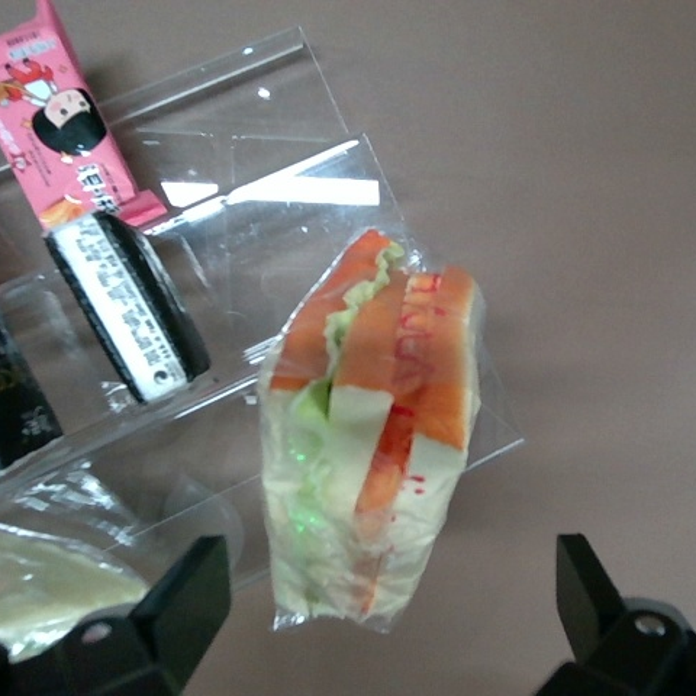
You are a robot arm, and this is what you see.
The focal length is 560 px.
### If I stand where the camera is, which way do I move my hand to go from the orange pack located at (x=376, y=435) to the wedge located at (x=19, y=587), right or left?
left

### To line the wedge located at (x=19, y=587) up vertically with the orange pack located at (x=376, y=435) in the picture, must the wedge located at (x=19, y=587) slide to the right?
yes

